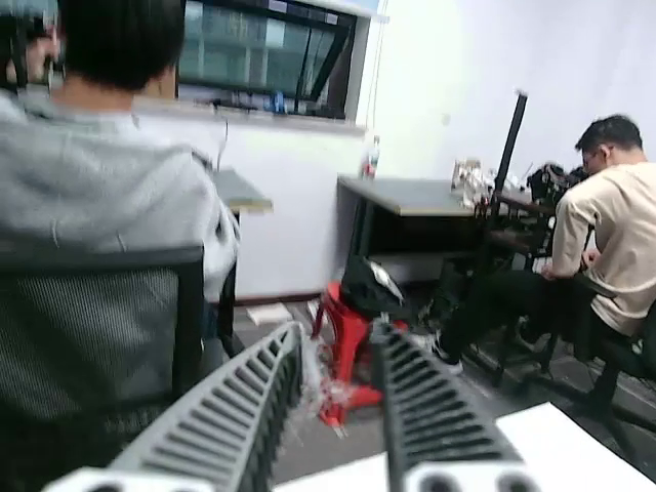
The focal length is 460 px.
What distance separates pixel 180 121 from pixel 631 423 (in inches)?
64.37

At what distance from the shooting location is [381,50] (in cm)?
171.5

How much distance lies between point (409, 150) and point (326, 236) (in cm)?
49.4

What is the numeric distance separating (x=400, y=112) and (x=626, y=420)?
4.160 feet

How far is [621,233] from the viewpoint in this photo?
1105mm

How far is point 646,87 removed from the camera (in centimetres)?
228.2

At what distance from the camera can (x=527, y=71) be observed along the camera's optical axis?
1.998m

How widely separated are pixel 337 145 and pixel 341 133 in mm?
45

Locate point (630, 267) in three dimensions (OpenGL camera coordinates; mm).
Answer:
(744, -64, -1109)

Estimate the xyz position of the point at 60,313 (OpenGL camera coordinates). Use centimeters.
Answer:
(-28.9, -8.3, -52.9)

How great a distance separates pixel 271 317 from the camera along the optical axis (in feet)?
5.977

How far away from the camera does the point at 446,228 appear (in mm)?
2026

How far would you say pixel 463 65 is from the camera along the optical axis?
1.867 metres

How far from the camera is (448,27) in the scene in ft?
5.837

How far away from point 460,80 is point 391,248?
2.411ft

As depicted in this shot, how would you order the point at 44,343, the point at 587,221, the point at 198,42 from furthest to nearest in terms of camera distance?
the point at 198,42 > the point at 587,221 > the point at 44,343

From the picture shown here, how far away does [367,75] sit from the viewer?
1.730m

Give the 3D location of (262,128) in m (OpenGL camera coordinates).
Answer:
(-0.191, 0.392, -1.640)

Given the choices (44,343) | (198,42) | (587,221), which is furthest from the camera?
(198,42)

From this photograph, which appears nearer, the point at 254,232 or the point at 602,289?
the point at 602,289

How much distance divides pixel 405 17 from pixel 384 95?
10.85 inches

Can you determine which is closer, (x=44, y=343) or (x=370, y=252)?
(x=44, y=343)

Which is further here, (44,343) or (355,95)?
(355,95)
